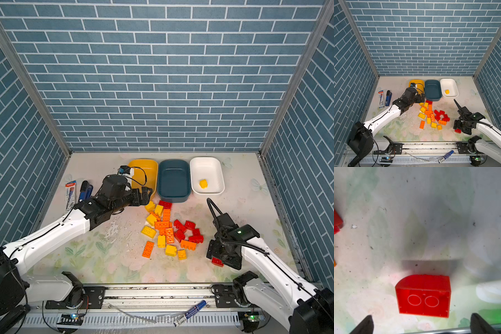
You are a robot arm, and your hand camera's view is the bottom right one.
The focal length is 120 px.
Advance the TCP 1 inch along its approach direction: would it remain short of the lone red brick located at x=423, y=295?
no
